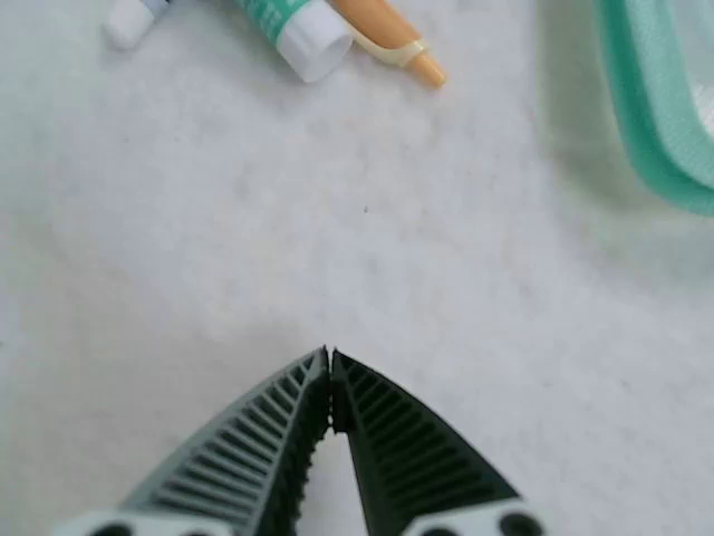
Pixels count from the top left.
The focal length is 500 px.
Query: Judge whether pixel (667, 127) lies more than 0.24 m away from the camera.
(A) Yes
(B) No
Result: B
Query: Any idea how far pixel (326, 271) is from pixel (167, 102)?
(A) 0.078 m
(B) 0.042 m
(C) 0.023 m
(D) 0.144 m
Result: A
Query: Please report the distance between the lens and pixel (595, 422).
(A) 0.137 m
(B) 0.281 m
(C) 0.577 m
Result: A
Query: what's the real distance pixel (584, 308) to pixel (635, 374)
(A) 0.022 m
(B) 0.039 m
Result: A
Query: What is the depth value of pixel (205, 322)?
(A) 0.150 m
(B) 0.318 m
Result: A
